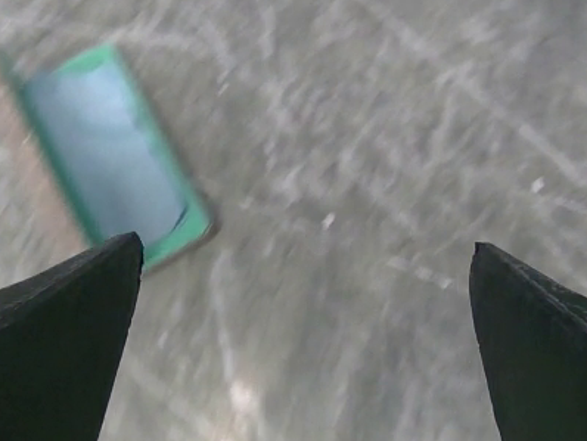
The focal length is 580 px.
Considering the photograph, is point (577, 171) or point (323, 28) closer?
point (577, 171)

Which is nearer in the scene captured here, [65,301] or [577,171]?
[65,301]

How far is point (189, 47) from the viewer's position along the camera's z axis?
1.372 feet

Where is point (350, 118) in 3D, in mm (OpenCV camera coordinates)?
(40, -71, 398)

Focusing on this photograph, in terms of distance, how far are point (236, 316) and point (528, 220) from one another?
0.655 ft

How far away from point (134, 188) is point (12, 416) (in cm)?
30.8

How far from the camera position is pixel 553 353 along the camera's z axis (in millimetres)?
93

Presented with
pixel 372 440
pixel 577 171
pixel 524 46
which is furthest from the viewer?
pixel 524 46

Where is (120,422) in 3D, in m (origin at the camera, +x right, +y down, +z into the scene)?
(-0.103, 0.121, 0.359)

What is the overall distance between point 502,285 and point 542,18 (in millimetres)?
359

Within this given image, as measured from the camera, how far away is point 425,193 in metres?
0.38

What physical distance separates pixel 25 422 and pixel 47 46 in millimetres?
388

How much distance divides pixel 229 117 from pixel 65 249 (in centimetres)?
15.2

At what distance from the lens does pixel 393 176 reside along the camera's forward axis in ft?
1.27

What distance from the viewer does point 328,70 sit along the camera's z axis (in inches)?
16.05

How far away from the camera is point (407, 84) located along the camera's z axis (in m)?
0.40

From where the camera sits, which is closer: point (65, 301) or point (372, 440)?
point (65, 301)

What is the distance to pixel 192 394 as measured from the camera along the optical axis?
0.36 m

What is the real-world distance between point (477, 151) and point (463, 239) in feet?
0.21

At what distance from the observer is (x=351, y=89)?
403 millimetres

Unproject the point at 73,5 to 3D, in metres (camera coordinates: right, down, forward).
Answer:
(-0.165, -0.162, 0.432)

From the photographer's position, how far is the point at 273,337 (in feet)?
1.20

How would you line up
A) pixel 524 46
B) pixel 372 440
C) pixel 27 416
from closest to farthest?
pixel 27 416
pixel 372 440
pixel 524 46
